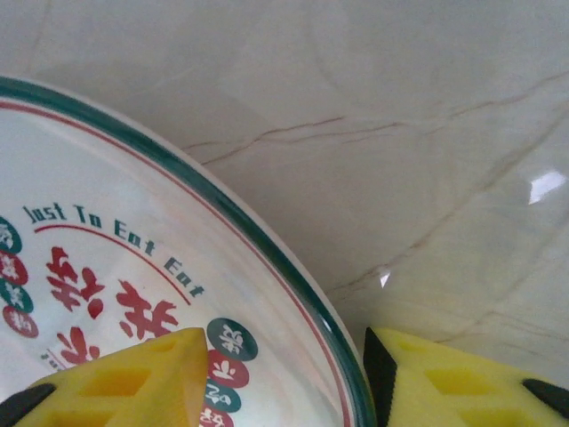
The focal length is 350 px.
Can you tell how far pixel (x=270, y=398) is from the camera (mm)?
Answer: 102 millimeters.
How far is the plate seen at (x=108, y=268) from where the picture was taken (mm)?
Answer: 101 millimeters.
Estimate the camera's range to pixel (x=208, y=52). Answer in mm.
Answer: 73 millimeters.
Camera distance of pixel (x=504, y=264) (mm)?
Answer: 73 millimeters.
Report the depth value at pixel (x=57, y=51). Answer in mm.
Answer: 84 millimeters.
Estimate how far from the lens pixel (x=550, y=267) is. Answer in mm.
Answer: 70 millimeters.
